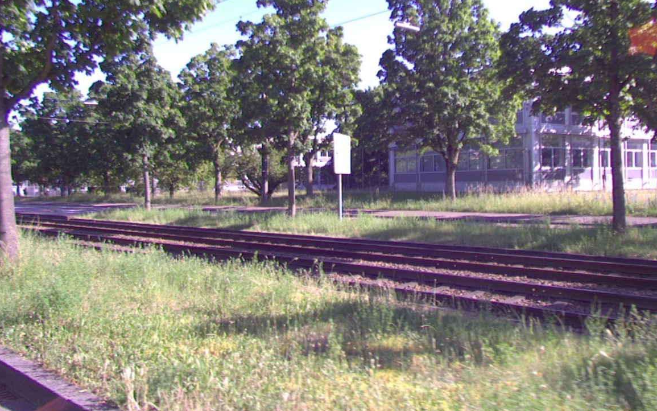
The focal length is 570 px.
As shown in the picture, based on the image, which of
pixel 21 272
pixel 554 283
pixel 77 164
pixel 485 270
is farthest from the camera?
pixel 77 164

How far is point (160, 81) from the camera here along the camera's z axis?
94.0 feet

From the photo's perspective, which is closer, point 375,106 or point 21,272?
point 21,272

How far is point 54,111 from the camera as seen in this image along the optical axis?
245ft

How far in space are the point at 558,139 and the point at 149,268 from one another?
3838cm

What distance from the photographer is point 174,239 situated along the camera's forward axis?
63.0ft

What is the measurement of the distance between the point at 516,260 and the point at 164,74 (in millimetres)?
23084

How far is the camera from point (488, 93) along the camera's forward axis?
2928 cm

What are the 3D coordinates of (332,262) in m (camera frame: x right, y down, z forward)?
(0.11, 1.20, 12.45)

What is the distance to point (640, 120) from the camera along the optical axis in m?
42.5

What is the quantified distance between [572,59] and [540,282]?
587 centimetres

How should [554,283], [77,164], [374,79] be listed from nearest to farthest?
[554,283] < [374,79] < [77,164]

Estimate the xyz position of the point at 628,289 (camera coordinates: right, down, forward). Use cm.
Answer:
(465, 127, 852)

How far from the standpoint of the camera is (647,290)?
8.52 meters

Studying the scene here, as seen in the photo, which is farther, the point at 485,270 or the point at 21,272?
the point at 485,270

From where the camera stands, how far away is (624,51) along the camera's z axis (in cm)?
1140

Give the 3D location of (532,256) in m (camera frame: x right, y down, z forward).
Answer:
(4.59, 1.12, 12.47)

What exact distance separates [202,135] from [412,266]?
3495 centimetres

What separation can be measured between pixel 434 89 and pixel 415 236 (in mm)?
14716

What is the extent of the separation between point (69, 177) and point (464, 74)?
61017 mm

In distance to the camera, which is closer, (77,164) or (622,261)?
(622,261)

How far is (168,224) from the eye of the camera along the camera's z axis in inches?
993

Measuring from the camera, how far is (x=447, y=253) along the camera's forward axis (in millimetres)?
13146
